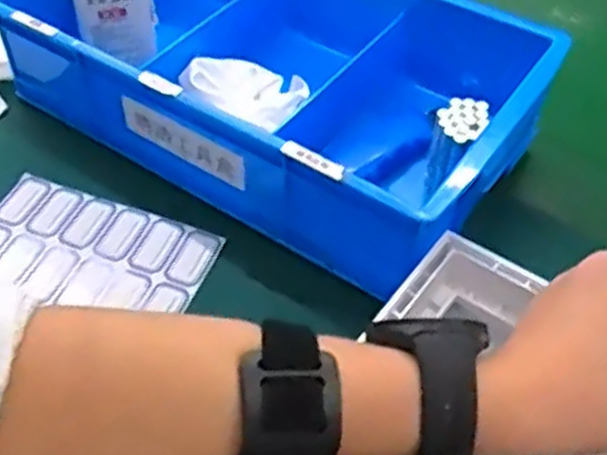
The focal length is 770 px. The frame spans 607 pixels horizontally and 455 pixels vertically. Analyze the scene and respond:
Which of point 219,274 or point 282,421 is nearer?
point 282,421

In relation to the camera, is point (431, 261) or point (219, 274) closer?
point (431, 261)

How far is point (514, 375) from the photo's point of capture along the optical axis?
300mm

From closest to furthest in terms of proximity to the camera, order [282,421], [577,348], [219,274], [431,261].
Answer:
[282,421], [577,348], [431,261], [219,274]

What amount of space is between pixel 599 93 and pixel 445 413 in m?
1.01

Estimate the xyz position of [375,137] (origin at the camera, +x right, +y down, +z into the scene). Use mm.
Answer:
(51, -64, 539)

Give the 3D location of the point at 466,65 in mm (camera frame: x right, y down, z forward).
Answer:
(121, -121, 561)

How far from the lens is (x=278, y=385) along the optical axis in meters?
0.28

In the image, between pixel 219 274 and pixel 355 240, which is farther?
pixel 219 274

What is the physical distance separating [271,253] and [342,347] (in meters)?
0.20

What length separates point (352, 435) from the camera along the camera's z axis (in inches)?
11.37

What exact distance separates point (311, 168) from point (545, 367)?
0.529ft

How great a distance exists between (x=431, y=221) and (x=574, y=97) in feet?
2.98

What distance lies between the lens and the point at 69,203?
501mm

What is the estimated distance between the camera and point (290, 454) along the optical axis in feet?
0.91

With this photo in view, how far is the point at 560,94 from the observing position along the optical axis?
120.2 centimetres

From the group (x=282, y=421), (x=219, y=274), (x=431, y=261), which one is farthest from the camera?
(x=219, y=274)

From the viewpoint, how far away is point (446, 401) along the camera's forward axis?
29.0 cm

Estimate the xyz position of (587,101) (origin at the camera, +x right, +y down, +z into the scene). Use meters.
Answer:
(0.445, -0.200, 1.195)

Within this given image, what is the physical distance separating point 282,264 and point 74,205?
143mm

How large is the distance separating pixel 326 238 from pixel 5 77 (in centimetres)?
30.0

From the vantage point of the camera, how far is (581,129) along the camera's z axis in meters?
1.22

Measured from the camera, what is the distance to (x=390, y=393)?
292 mm
